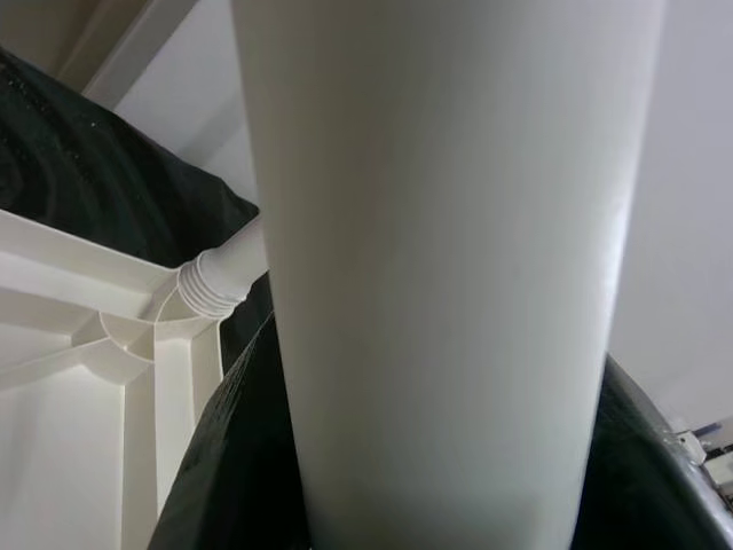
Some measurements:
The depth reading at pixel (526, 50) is four centimetres.
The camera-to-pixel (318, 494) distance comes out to six centimetres.
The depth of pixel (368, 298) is five centimetres.
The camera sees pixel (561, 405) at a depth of five centimetres.
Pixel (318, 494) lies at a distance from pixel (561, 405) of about three centimetres.
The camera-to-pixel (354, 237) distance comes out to five centimetres.
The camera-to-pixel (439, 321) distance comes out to five centimetres.
